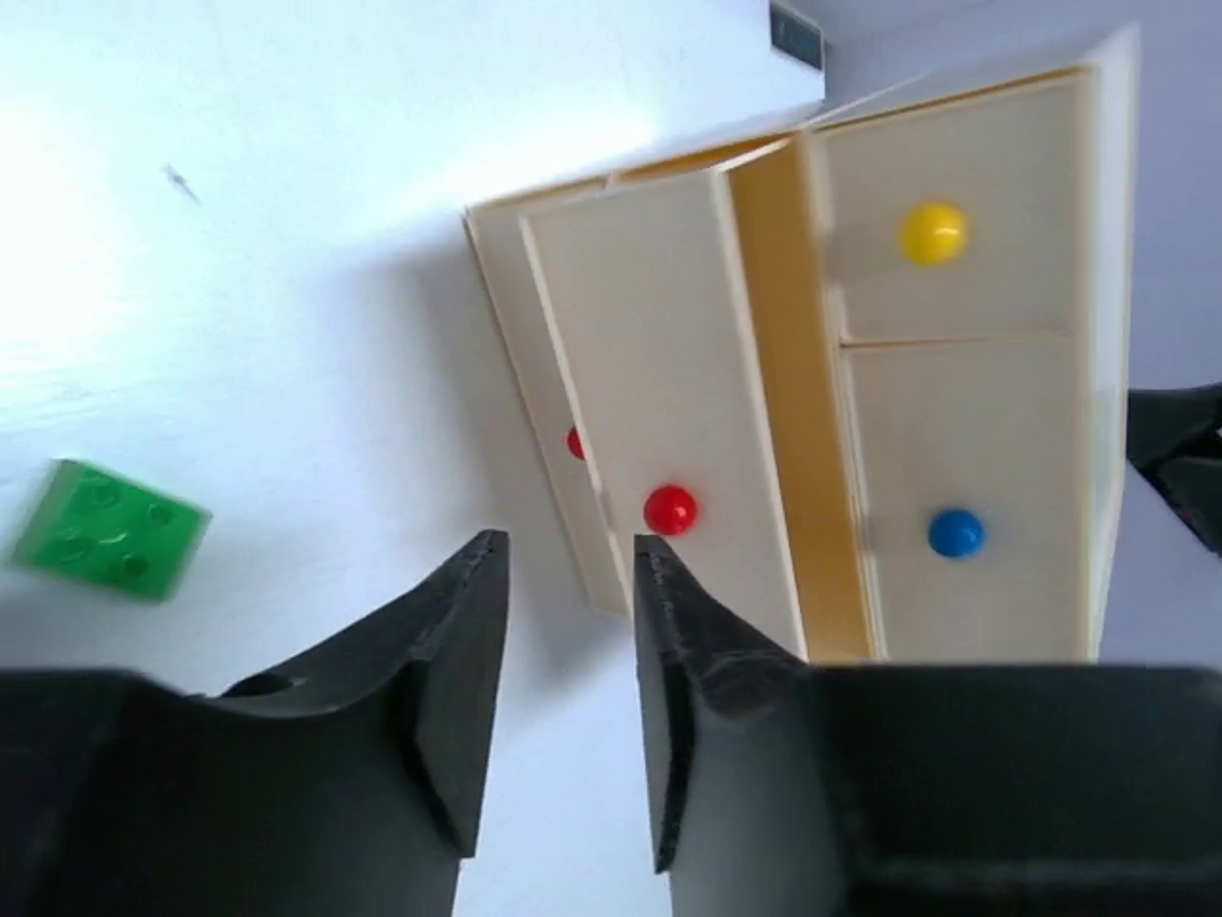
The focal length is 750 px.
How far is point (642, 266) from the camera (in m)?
0.233
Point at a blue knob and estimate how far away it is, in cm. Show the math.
Location: (957, 533)
Edge pixels: (956, 509), (956, 558)
Apparent span = 558 - 509 = 49 px
True span ≈ 1.8 cm
Depth = focal length × true span / apparent span = 750 × 1.8 / 49 = 27.6 cm
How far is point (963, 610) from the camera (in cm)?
29.8
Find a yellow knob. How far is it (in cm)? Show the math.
Location: (936, 228)
Edge pixels: (933, 203), (933, 264)
Apparent span = 264 - 203 = 61 px
True span ≈ 1.8 cm
Depth = focal length × true span / apparent span = 750 × 1.8 / 61 = 22.1 cm
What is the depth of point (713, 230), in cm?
21.4
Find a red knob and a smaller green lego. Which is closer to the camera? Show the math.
Red knob: pixel (673, 511), depth ≈ 26.7 cm
Smaller green lego: pixel (104, 530), depth ≈ 21.1 cm
Depths: 21.1 < 26.7
Closer: smaller green lego
